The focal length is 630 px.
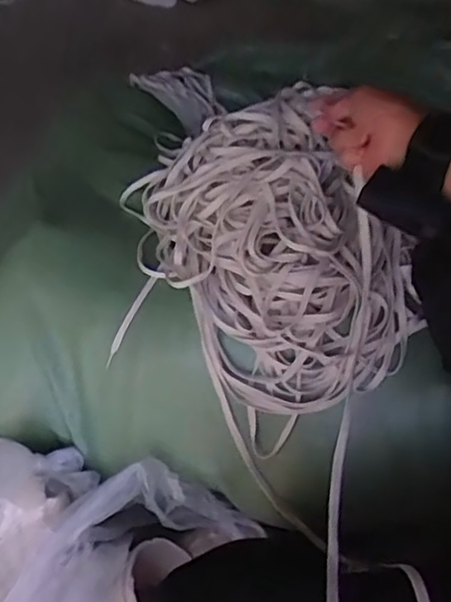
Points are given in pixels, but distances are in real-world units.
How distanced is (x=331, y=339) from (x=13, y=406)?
401mm

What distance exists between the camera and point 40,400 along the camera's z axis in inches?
29.84

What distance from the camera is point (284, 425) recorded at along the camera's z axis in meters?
0.650

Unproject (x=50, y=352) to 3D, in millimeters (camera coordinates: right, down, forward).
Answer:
(-205, 61, 742)

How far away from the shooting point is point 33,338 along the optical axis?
0.743 m

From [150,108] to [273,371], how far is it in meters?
0.633

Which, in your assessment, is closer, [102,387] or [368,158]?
[368,158]

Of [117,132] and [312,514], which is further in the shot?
[117,132]

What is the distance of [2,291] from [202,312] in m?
0.274

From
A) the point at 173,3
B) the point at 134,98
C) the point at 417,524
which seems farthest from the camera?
the point at 173,3

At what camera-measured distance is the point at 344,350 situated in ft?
2.093

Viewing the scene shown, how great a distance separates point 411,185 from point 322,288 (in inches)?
6.76

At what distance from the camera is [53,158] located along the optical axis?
37.75 inches

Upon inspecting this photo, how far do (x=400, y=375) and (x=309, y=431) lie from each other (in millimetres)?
109

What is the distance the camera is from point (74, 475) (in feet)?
2.369

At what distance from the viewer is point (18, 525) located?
2.179ft

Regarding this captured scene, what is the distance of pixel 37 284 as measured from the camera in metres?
0.734

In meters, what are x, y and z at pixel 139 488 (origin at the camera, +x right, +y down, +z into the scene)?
(-0.092, 0.200, 0.665)

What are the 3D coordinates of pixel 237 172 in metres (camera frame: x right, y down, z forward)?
(0.013, -0.139, 0.686)

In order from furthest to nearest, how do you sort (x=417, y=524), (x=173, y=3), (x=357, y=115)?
(x=173, y=3), (x=417, y=524), (x=357, y=115)

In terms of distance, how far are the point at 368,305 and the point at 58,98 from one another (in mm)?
682

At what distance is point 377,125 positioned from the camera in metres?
0.529
